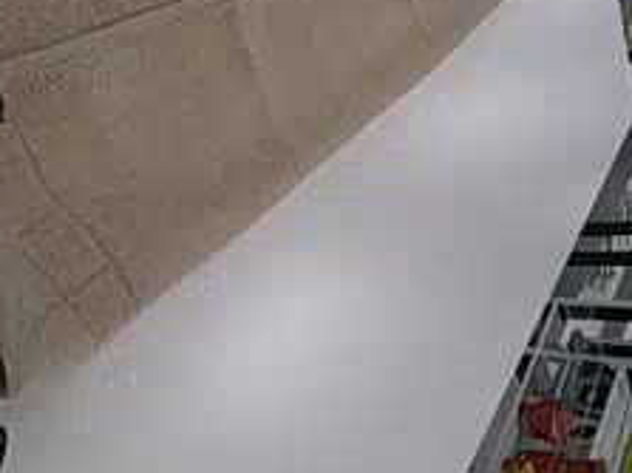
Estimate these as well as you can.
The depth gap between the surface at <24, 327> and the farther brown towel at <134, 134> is 2.5 inches.
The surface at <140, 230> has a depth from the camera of 11.7 inches.
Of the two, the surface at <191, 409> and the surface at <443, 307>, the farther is the surface at <443, 307>.
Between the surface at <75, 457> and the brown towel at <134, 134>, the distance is 6.1 inches.
